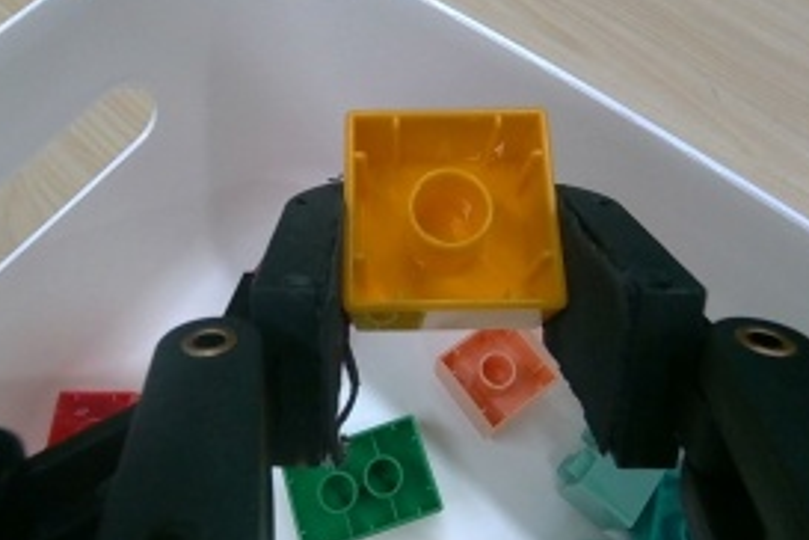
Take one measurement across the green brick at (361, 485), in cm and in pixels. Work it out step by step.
Physical size: about 4.8 cm
Edge pixels: (291, 509), (428, 463)
Size in the image = sqrt((428 - 291)^2 + (509 - 463)^2) = 145 px
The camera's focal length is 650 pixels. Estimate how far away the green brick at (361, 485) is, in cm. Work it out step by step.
Distance = focal length * physical size / size in the image = 650 * 4.8 / 145 = 21.5 cm
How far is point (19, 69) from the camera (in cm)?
15.9
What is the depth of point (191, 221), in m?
0.255
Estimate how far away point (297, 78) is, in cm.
21.3
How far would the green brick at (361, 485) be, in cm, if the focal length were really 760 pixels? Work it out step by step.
Distance = focal length * physical size / size in the image = 760 * 4.8 / 145 = 25.2 cm
